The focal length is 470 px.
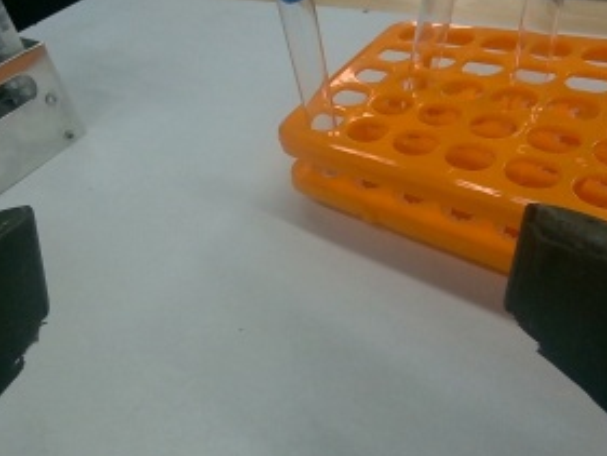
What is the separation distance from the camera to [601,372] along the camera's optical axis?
0.07 metres

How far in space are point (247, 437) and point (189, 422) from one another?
0.080 feet

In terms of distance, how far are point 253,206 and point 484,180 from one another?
12.2cm

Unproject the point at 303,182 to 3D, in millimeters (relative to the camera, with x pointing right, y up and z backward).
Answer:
(-1, 23, -239)

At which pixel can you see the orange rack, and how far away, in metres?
[541, 137], 0.197 metres

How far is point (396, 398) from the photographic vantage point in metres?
0.18

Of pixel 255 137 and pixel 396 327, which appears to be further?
pixel 255 137

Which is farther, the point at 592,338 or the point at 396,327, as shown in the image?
the point at 396,327

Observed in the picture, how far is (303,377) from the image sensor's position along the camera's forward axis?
0.19 m

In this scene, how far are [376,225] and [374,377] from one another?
0.264 feet

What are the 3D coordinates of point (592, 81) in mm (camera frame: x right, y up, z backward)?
(128, 66, -228)

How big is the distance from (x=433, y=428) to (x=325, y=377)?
0.04 m

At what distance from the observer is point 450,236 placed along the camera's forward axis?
20.2 centimetres

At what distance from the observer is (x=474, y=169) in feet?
0.63

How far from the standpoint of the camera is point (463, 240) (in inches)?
7.87

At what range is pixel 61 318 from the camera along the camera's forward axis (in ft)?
0.72

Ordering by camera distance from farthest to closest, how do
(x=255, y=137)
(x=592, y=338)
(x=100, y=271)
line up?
(x=255, y=137) → (x=100, y=271) → (x=592, y=338)

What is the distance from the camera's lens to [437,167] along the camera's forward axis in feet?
0.62
